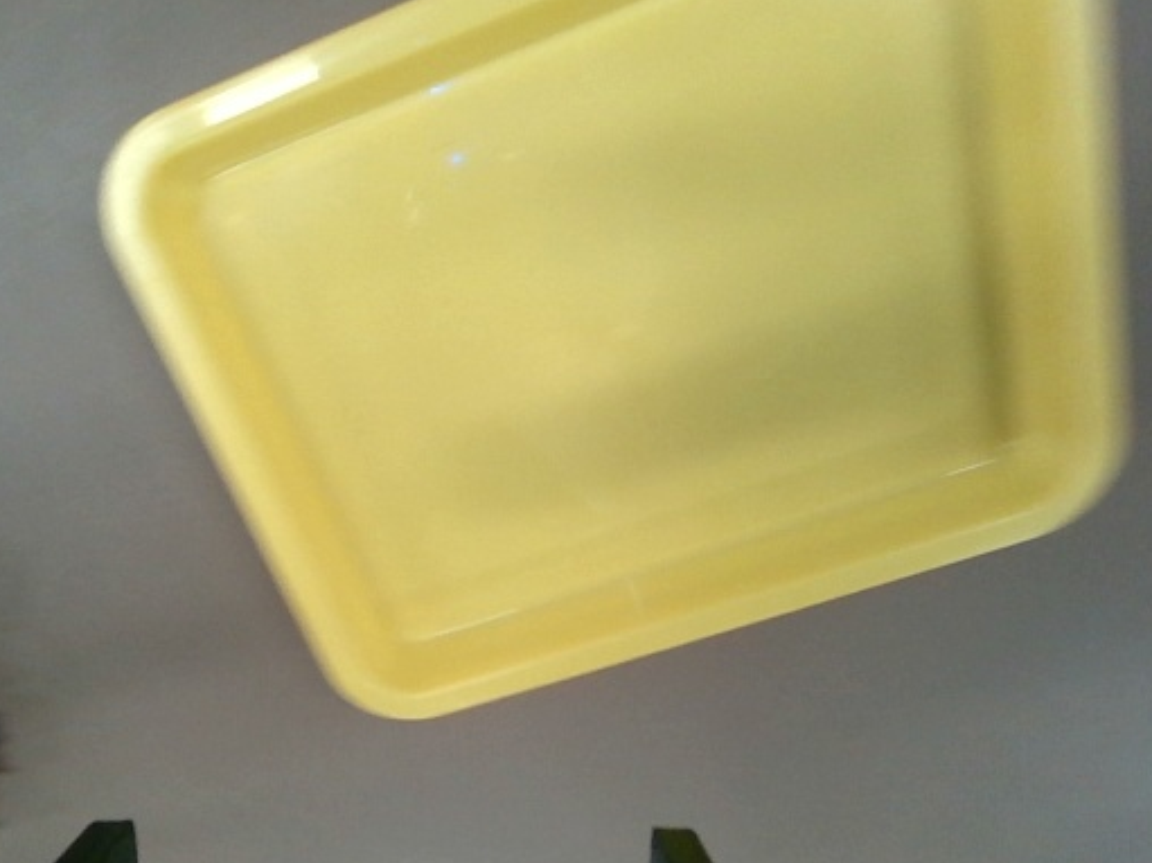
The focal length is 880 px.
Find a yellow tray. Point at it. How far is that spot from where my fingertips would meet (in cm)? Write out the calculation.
Where the fingertips would meet: at (401, 843), depth ≈ 16.4 cm
Yellow tray: at (605, 321), depth ≈ 34.8 cm
Forward = object depth - fingertip depth = 34.8 - 16.4 = 18.4 cm
Right of the fingertips ≈ 6.9 cm
Down from the fingertips ≈ -14.2 cm
Distance = √(forward² + right² + down²) = √(18.4² + 6.9² + (-14.2)²) = 24.2 cm
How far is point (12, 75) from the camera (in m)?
0.312
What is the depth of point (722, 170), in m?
0.325
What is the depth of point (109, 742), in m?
0.438
